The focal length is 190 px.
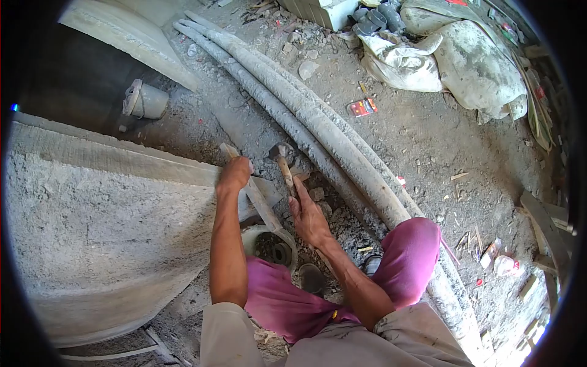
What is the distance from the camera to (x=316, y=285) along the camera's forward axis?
25.32 inches

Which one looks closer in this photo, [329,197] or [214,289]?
[214,289]

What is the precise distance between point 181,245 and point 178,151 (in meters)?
0.884

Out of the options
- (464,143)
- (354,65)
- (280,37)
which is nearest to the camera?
(464,143)

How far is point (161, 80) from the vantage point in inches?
59.95

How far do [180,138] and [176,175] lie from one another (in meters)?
1.100

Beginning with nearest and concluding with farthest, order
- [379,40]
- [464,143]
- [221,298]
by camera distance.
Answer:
[221,298]
[464,143]
[379,40]

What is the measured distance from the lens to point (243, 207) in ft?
1.936

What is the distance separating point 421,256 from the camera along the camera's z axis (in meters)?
0.274

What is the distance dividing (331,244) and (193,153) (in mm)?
1120

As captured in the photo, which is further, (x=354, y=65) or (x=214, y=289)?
(x=354, y=65)

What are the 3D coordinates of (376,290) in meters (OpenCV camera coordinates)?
(0.161, 0.200, 0.299)

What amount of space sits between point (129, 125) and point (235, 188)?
2.589 metres

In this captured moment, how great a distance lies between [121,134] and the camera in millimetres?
1808

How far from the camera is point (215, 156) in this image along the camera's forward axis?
3.321 feet

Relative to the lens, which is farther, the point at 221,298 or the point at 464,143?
the point at 464,143

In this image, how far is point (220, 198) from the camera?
1.229 ft

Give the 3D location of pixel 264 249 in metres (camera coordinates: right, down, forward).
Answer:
(-0.122, 0.264, 0.761)

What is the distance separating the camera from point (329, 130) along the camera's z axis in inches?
22.80

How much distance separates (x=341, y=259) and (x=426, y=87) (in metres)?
0.802

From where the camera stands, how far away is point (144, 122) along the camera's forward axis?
1.453 metres

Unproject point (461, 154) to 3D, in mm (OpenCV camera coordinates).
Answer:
(741, -144, 570)

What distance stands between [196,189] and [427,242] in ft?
1.529
